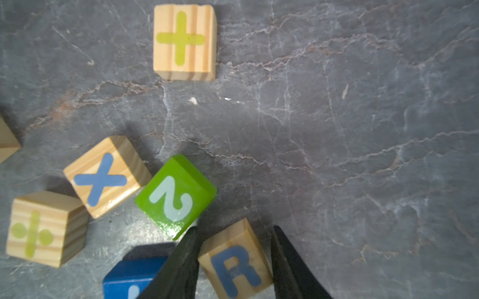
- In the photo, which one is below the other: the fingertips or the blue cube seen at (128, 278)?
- The blue cube seen at (128, 278) appears below the fingertips in the photo.
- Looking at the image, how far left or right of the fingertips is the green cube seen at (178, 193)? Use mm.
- 29 mm left, more or less.
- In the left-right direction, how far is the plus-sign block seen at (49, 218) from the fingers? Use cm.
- 9.8 cm left, roughly.
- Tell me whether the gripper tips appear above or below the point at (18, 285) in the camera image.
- In the camera image, the gripper tips are above the point at (18, 285).
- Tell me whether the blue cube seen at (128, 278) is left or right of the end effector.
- Easy: left.
